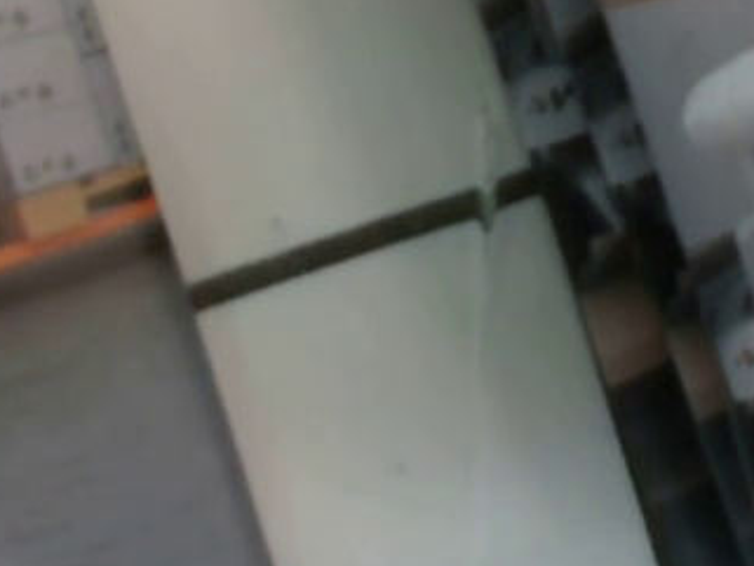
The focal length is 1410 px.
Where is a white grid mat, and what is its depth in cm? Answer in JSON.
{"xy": [353, 165], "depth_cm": 11.8}
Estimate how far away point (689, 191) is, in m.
0.11
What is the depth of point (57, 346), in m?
0.10
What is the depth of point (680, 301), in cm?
12.1
